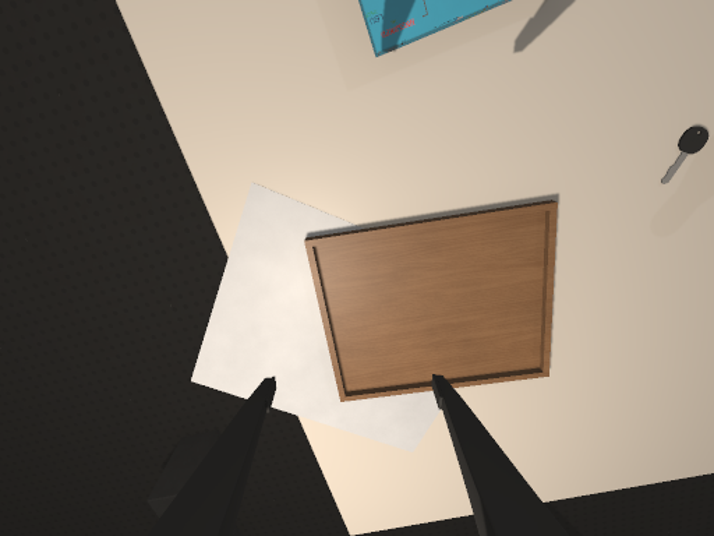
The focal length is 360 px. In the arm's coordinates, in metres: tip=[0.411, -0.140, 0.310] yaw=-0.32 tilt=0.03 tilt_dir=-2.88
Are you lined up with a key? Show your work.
Key: at (686, 147)
Where the gripper would land: (357, 234)
Gap right in the picture: about 0.330 m
Gap up in the picture: about 0.086 m
Picture right, in the arm's axes = (cos(yaw), sin(yaw)) = (cos(-0.32), sin(-0.32)) = (0.949, -0.315)
Picture up, in the arm's axes = (-sin(yaw), cos(yaw)) = (0.315, 0.949)
Move = gap right * picture right + gap up * picture up = 0.330 * (0.949, -0.315) + 0.086 * (0.315, 0.949) = (0.340, -0.022) m
New position = tip + move = (0.411, -0.140) + (0.340, -0.022) = (0.751, -0.162) m
Distance to move = sqrt(0.340^2 + (-0.022)^2) = 0.341 m
Lined up (within 0.02 m)? 0.341 >= 0.02, so no
